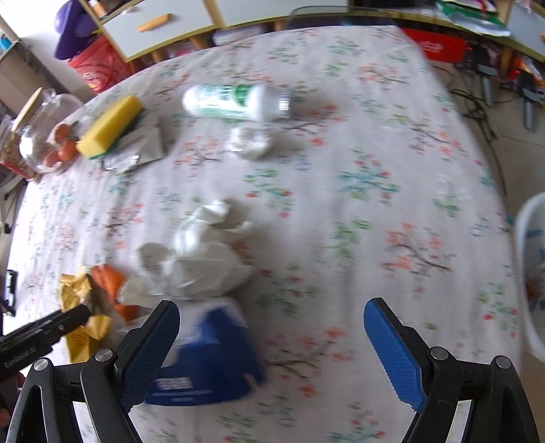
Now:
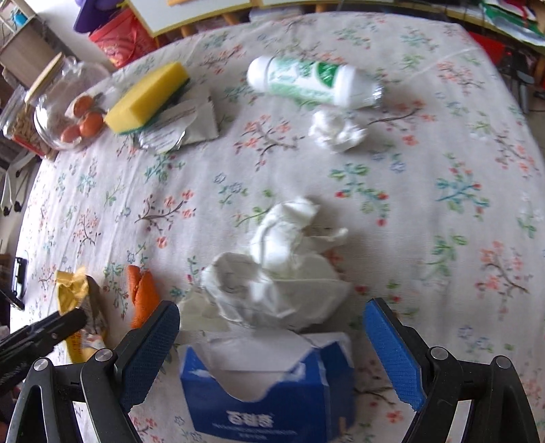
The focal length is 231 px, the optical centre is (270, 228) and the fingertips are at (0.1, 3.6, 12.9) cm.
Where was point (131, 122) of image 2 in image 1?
[96, 149]
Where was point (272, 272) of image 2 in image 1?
[184, 257]
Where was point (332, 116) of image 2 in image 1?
[246, 130]
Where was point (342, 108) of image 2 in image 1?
[260, 122]
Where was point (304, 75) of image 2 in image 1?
[224, 99]
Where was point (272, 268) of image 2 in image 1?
[186, 253]
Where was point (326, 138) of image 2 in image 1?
[239, 150]
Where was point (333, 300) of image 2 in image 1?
[228, 276]
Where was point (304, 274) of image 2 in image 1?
[205, 256]
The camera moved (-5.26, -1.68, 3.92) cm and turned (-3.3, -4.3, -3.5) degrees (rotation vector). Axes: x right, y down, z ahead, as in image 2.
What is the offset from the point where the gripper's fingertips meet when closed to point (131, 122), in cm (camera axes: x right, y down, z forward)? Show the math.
Same point in image 1: (96, 149)
Lens distortion: too large to triangulate
Depth by eye ≈ 18.6 cm
Right of the camera ≈ -14.1 cm
Down from the camera ≈ -10.8 cm
From the fingertips = (right, down, depth) − fingertips = (-14.1, -10.8, 18.6) − (0.1, 3.6, 12.9) = (-14.2, -14.4, 5.7) cm
Between the fingers? no
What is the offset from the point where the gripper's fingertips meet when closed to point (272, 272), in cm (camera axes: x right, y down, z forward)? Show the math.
Same point in image 1: (184, 257)
Lens distortion: too large to triangulate
Depth by eye ≈ 12.8 cm
Right of the camera = (x − centre x) × depth ÷ focal length = (272 − 270) × 12.8 ÷ 231 = 0.1 cm
Down from the camera = (y − centre y) × depth ÷ focal length = (272 − 228) × 12.8 ÷ 231 = 2.4 cm
From the fingertips = (right, down, depth) − fingertips = (0.1, 2.4, 12.8) − (0.1, 3.6, 12.9) = (0.0, -1.2, -0.1) cm
Between the fingers? maybe
